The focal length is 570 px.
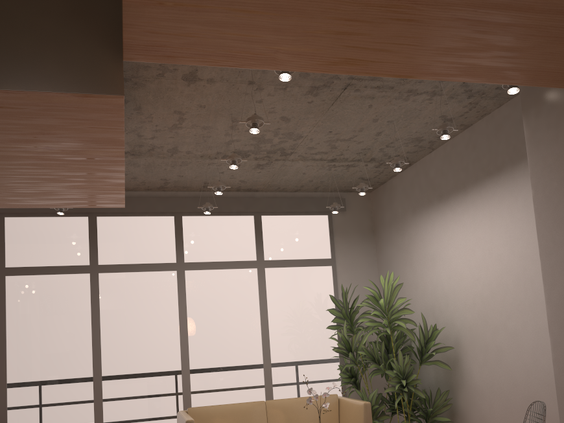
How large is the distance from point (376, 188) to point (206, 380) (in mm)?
3375

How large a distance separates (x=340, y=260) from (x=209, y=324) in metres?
1.95

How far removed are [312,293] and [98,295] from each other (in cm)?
266

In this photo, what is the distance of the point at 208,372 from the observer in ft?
22.3

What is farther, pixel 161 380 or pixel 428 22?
pixel 161 380

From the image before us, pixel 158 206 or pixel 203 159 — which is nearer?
pixel 203 159

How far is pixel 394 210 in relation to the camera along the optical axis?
23.9 feet

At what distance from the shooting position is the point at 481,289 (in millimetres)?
5481

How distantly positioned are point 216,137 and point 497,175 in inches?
103

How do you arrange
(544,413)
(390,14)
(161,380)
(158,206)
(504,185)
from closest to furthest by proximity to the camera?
(390,14) → (544,413) → (504,185) → (161,380) → (158,206)

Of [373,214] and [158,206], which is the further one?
[373,214]

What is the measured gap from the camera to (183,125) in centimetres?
521

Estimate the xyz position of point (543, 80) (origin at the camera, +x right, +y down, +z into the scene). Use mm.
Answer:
(1484, -738, 3364)

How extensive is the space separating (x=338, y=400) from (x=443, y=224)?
7.22 feet

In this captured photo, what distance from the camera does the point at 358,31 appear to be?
2715 mm

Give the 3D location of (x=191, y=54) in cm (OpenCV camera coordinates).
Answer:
(-43, -74, 281)

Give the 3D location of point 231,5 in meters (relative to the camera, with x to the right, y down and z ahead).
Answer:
(-0.21, -0.84, 2.45)

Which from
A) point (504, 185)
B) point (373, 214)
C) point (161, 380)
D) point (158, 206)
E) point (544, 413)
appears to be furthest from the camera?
point (373, 214)

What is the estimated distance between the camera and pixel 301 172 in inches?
270

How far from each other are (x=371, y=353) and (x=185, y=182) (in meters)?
2.95

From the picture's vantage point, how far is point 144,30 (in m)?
2.58

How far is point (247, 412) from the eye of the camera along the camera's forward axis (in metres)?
5.62

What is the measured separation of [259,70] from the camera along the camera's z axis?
4.32 metres
